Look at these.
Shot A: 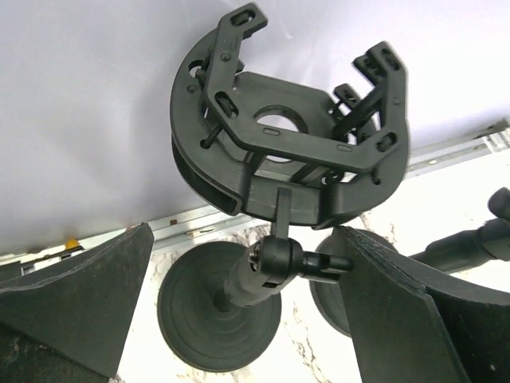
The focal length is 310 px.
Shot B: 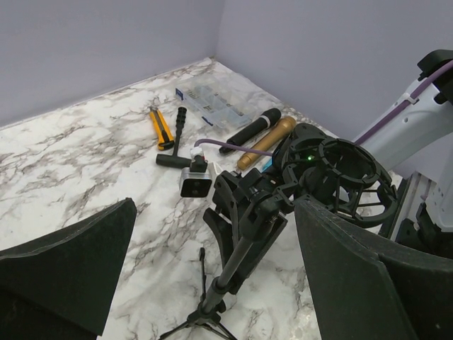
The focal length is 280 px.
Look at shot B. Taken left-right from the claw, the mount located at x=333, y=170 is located 3.4 inches to the right.
